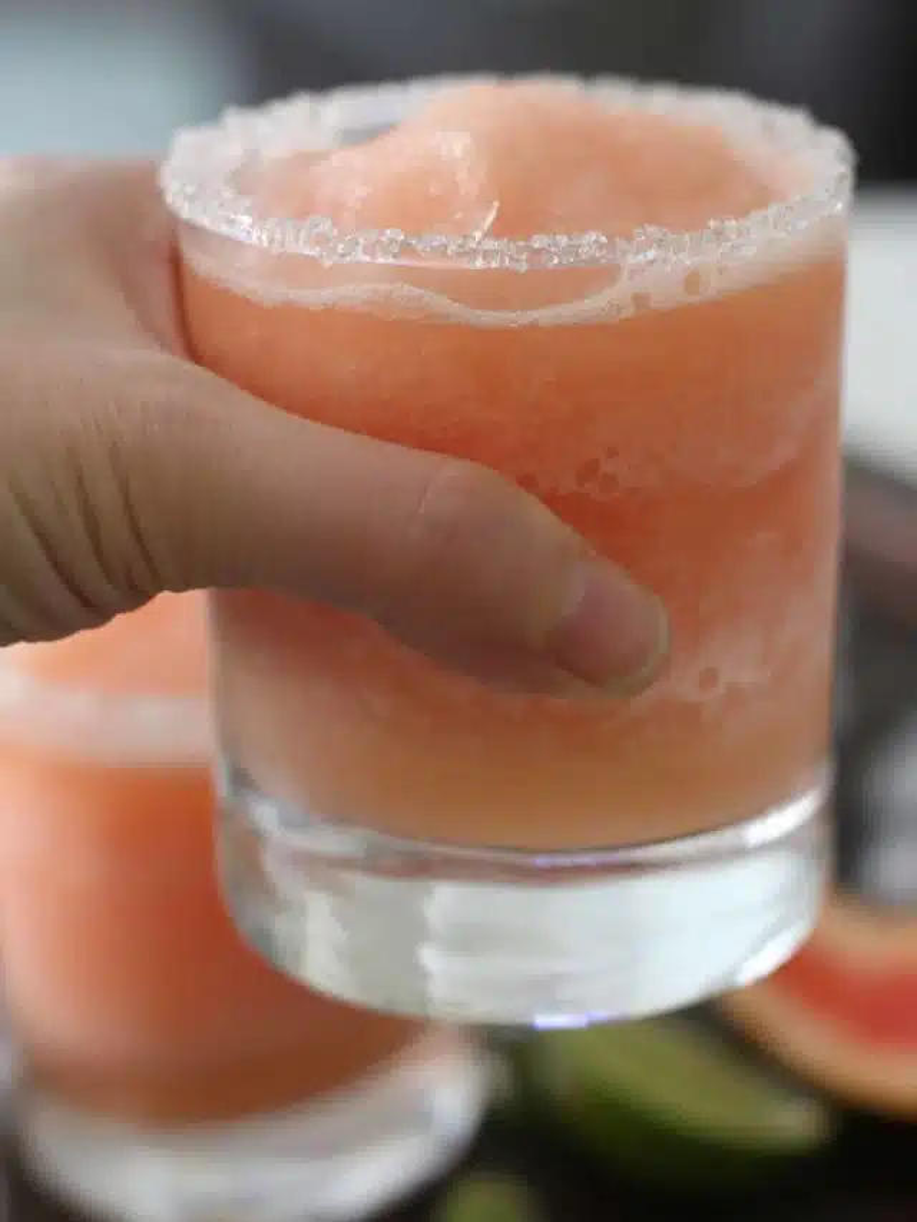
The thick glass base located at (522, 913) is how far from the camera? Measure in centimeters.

29.5 cm

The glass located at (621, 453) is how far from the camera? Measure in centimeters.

27.4 cm

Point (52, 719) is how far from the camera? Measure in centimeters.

37.3 cm

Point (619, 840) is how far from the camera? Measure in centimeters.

29.2 cm

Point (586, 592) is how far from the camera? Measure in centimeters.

27.0 cm

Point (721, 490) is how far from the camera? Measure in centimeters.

28.1 cm

